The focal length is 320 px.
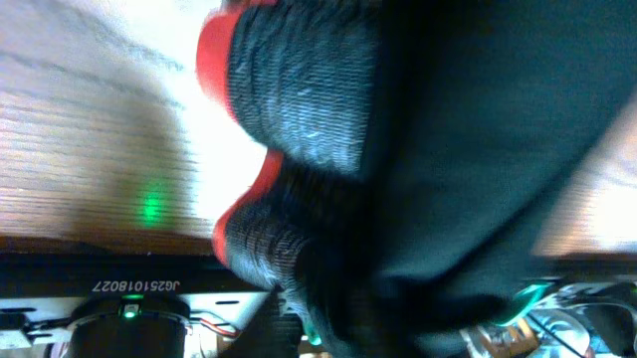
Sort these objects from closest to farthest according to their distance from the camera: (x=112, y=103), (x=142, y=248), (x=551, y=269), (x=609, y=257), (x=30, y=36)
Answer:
1. (x=30, y=36)
2. (x=112, y=103)
3. (x=142, y=248)
4. (x=551, y=269)
5. (x=609, y=257)

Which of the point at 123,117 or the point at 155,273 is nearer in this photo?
the point at 123,117

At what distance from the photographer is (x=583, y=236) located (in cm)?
31.9

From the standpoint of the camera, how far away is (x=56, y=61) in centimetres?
11.2

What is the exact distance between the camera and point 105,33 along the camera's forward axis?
0.108 metres

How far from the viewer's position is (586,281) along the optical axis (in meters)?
0.349

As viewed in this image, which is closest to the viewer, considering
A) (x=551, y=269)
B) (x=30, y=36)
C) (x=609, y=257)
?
(x=30, y=36)

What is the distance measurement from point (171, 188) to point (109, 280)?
0.078 m

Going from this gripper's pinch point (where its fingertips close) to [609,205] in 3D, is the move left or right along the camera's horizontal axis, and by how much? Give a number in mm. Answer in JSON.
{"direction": "right", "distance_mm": 251}

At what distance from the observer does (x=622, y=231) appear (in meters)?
0.328

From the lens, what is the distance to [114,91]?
0.124 metres

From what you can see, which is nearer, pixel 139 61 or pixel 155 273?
pixel 139 61

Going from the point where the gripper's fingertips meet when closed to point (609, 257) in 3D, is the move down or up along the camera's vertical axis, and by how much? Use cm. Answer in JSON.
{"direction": "down", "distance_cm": 5.7}

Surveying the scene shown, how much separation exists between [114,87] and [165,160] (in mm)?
41

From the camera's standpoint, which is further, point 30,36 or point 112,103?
point 112,103

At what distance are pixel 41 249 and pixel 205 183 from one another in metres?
0.110

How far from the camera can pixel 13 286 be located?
0.174 meters

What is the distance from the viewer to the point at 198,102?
134mm

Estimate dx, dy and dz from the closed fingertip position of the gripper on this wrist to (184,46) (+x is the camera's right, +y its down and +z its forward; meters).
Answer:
(-0.049, -0.082, 0.021)

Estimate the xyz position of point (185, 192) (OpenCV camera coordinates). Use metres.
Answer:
(-0.073, 0.007, 0.173)

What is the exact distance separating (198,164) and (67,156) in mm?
55

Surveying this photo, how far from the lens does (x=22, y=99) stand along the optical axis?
0.120m

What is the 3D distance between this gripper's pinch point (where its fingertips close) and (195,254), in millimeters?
151

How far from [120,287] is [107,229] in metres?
0.038

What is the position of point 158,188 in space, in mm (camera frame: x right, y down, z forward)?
(-84, 5, 167)

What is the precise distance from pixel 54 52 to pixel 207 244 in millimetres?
137

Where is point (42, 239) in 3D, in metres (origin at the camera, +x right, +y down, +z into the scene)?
(-0.157, 0.034, 0.180)
